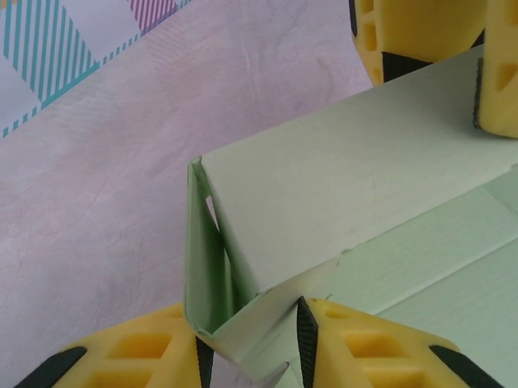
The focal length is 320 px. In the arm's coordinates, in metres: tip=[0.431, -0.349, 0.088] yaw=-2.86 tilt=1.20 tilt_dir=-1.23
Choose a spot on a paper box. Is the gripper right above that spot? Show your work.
Paper box: pixel (376, 196)
Going straight down, the gripper lands at: (257, 315)
Gap right in the image: about 0.032 m
Gap up in the image: about 0.010 m
Image right, in the arm's axes = (cos(yaw), sin(yaw)) = (cos(-2.86), sin(-2.86)) = (-0.961, -0.278)
Image up, in the arm's axes = (-sin(yaw), cos(yaw)) = (0.278, -0.961)
Move = gap right * image right + gap up * image up = 0.032 * (-0.961, -0.278) + 0.010 * (0.278, -0.961) = (-0.028, -0.019) m
Target = tip + move = (0.431, -0.349) + (-0.028, -0.019) = (0.403, -0.368) m
Length of the move = sqrt((-0.028)^2 + (-0.019)^2) = 0.034 m
Lined up (within 0.02 m)? 0.034 >= 0.02, so no
